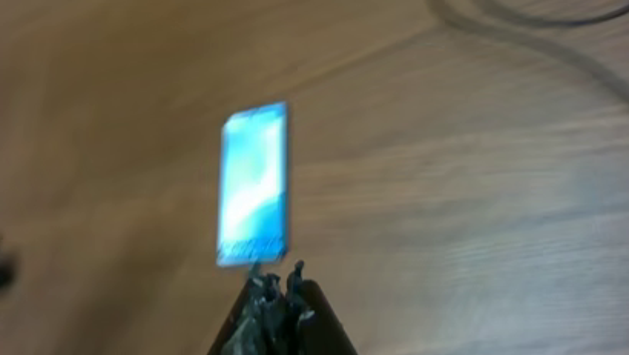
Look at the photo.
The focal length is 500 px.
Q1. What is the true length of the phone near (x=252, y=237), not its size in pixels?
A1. Best guess, 0.163 meters.

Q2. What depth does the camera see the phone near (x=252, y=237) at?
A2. 0.483 meters, roughly.

